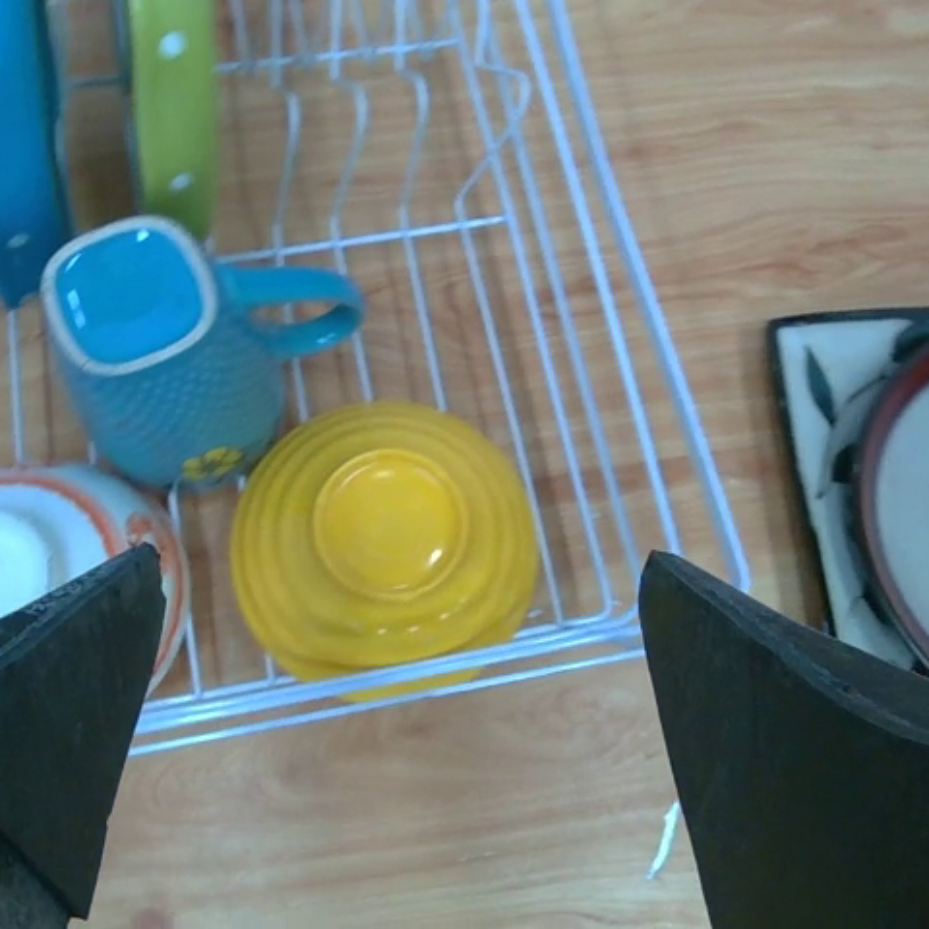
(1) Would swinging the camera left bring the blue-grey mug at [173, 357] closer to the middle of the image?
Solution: yes
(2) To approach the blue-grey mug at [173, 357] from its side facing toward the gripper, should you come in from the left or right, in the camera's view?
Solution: right
